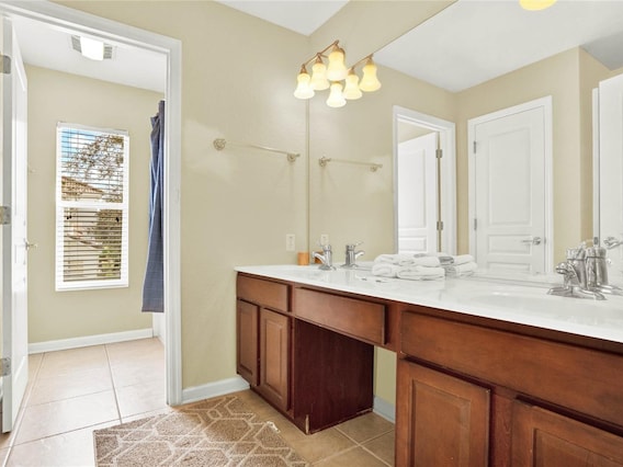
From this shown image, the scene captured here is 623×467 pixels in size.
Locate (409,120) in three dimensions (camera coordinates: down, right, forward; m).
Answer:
(-0.57, 0.50, 1.84)

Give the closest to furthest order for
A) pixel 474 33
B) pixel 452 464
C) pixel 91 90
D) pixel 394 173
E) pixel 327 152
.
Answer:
1. pixel 452 464
2. pixel 474 33
3. pixel 394 173
4. pixel 327 152
5. pixel 91 90

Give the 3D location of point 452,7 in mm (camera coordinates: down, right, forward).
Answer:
(-1045, 650, 1681)

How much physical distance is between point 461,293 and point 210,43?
6.86ft

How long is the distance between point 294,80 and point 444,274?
179 cm

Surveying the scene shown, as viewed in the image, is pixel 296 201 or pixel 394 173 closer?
pixel 394 173

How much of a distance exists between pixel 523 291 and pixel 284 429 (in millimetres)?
1306

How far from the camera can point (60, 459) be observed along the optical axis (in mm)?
1602

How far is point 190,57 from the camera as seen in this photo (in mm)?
2209

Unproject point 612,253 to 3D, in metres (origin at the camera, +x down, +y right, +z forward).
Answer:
(0.06, 0.92, 1.11)

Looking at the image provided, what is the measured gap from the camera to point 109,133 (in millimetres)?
3388

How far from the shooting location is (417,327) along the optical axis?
1.11 metres

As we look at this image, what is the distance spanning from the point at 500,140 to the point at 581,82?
1.02 ft

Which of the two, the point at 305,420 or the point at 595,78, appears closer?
the point at 595,78

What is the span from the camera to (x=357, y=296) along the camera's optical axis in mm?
1364

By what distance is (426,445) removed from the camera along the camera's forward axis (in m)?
1.08

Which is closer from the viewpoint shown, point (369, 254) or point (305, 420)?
point (305, 420)

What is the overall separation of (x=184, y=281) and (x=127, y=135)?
6.69 ft

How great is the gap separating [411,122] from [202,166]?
1.25 meters

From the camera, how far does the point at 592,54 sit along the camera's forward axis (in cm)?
116

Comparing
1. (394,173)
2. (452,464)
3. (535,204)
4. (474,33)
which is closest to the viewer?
(452,464)

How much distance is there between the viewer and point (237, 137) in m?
2.36

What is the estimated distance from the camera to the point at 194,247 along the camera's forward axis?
2209mm
